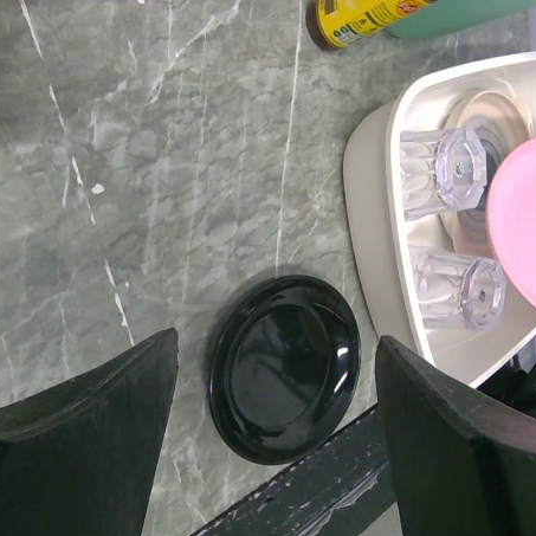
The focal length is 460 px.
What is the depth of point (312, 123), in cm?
37.9
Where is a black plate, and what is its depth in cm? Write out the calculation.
Position in the image: (286, 355)
Endpoints: (272, 464), (296, 276)
Apparent size = sqrt((296 - 272)^2 + (464 - 276)^2) = 190 px
True size: about 14.7 cm
Distance = focal length * true size / apparent size = 460 * 14.7 / 190 = 35.6 cm
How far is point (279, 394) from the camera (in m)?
0.371
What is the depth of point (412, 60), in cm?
45.0
